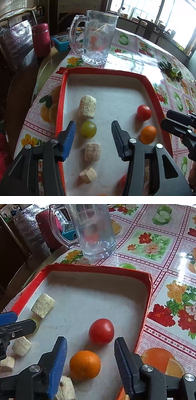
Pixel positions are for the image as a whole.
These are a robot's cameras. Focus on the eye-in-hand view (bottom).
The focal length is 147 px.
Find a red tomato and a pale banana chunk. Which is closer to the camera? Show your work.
Red tomato: pixel (101, 331), depth ≈ 16.8 cm
Pale banana chunk: pixel (43, 305), depth ≈ 22.6 cm
Depths: 16.8 < 22.6
Closer: red tomato
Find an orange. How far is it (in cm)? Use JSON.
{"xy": [85, 364], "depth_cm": 14.5}
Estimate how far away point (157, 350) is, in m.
0.160
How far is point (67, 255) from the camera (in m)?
0.348
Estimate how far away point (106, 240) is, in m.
0.278
